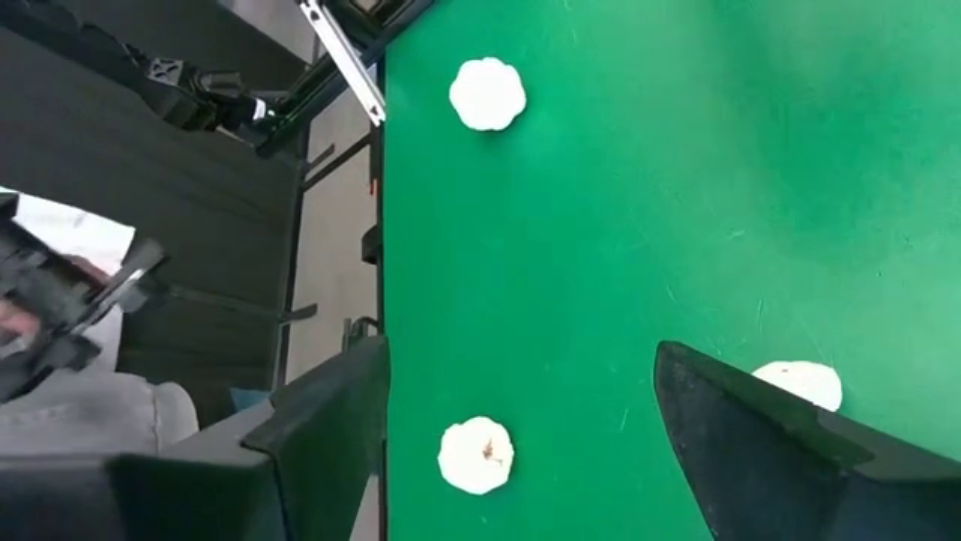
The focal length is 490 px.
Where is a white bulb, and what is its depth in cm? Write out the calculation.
Position in the image: (488, 98)
Opposite edges: (475, 60), (499, 130)
Span in the image = sqrt((499 - 475)^2 + (130 - 60)^2) = 74 px
Actual span ≈ 5.7 cm
Depth = focal length * actual span / span in the image = 490 * 5.7 / 74 = 37.7 cm
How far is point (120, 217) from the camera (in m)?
1.86
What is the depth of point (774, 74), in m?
0.28
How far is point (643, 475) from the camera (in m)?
0.26
